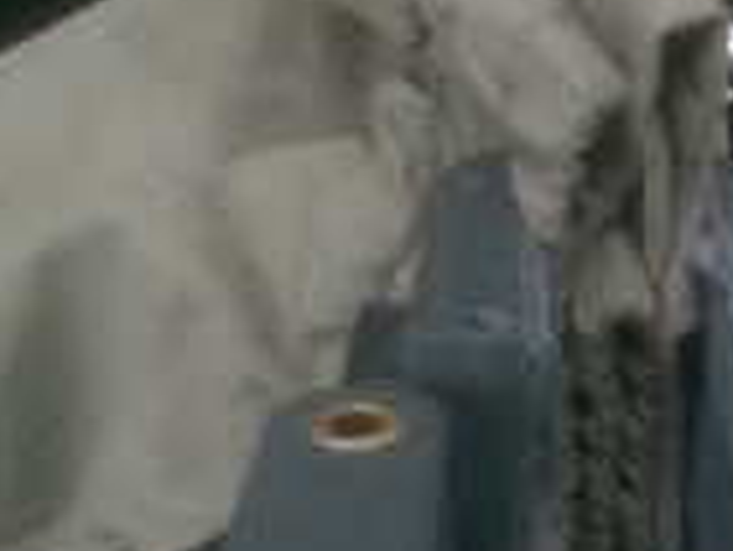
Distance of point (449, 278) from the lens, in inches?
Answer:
Approximately 3.3 in.
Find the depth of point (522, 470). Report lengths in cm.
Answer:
Approximately 7.7 cm.
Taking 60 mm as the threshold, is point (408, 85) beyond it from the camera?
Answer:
Yes.
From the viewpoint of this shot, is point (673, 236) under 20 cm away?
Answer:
Yes.
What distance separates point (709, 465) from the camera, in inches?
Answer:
Approximately 3.2 in.
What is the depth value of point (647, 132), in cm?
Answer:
Approximately 8.4 cm.
